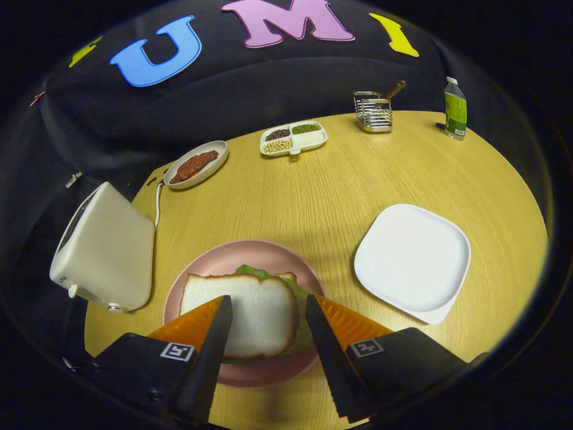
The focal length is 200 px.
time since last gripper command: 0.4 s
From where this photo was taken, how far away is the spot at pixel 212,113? 51.3 cm
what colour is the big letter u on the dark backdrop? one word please blue
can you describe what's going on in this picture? a gripper is reaching over a wooden table set up with food and kitchen things, including a toaster, a sandwich on a plate, a white dish and a small bottle. behind the table there's dark fabric with big colourful letters on it.
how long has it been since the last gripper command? it's been 0.4 s since the last gripper command.
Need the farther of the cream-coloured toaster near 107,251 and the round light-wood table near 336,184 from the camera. the round light-wood table
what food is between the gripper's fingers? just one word sandwich
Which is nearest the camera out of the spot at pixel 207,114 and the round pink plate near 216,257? the round pink plate near 216,257
